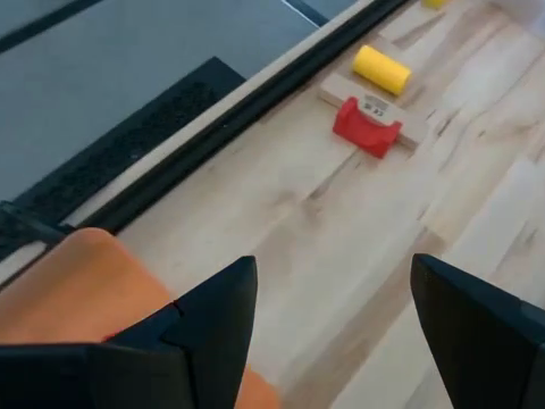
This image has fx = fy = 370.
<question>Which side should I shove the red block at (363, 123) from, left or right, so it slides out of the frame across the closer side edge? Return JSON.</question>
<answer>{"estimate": "left"}</answer>
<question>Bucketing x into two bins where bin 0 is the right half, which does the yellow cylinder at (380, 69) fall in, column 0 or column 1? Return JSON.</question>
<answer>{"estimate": "column 0"}</answer>
